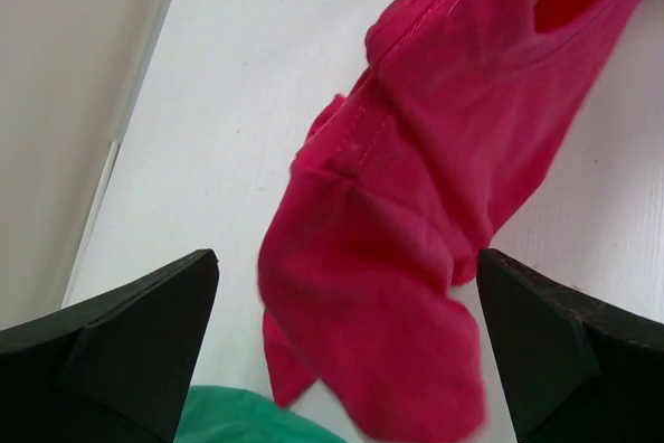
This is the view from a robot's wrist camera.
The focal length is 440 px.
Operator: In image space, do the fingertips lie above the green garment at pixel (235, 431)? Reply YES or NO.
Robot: YES
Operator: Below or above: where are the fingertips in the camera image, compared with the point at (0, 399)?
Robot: above
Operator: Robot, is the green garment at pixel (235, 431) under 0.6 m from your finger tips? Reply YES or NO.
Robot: YES
